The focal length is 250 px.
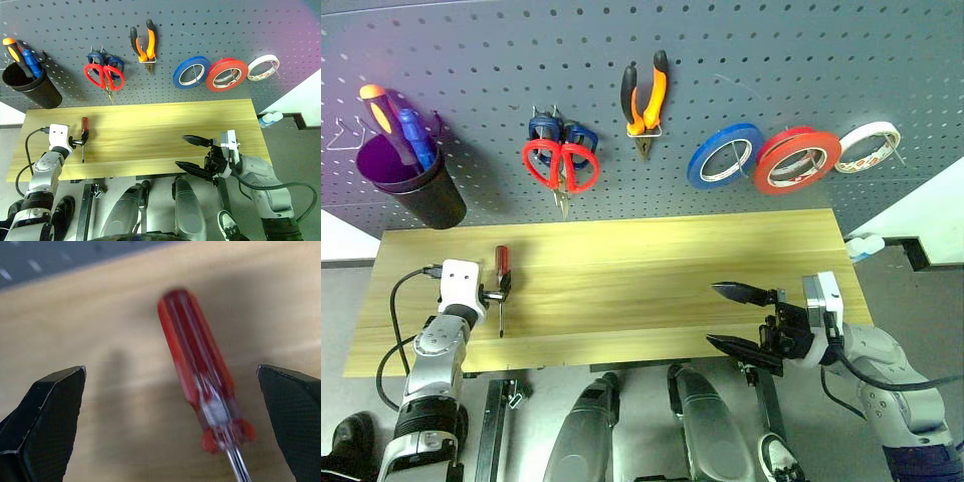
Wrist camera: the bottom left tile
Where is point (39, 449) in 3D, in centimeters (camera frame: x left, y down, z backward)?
(3.1, 2.2, -6.3)

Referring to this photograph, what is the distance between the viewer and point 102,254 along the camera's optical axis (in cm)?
17.2

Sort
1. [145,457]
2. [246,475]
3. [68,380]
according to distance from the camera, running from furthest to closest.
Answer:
[145,457] > [246,475] > [68,380]

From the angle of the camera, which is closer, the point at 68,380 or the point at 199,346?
the point at 68,380

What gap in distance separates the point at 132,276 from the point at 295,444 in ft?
0.46

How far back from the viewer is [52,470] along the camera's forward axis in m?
0.07

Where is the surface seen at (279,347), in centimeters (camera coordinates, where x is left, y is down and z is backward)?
(-6.4, -0.8, -13.7)

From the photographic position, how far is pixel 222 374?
0.12 m

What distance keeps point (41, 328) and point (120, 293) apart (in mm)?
60

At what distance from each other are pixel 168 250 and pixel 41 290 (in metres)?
0.10

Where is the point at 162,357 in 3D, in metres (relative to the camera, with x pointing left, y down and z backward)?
(-0.001, -0.002, -0.144)

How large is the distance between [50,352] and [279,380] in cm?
13.4

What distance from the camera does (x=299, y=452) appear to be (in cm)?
7.8

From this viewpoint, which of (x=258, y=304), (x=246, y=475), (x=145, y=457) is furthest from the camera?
(x=258, y=304)

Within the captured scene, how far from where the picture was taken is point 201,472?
119mm

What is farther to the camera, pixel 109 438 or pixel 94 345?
pixel 94 345

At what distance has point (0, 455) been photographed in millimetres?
54

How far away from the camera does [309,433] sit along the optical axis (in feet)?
0.24

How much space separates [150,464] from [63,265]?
14.7 cm

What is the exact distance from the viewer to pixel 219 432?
0.11 metres

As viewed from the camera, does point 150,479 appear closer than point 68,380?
No

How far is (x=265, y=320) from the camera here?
0.14 metres

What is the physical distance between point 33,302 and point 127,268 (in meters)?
0.07
